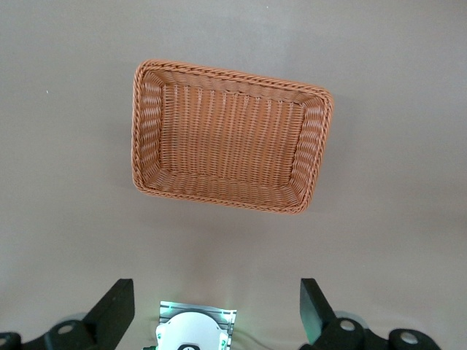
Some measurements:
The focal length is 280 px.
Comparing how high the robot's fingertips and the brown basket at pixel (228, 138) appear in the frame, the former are lower.
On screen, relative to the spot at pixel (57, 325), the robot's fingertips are higher.
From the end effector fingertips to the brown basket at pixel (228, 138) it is 41.9 centimeters.
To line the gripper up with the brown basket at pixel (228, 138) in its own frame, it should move 0.6 centimeters left and 10.6 centimeters up.
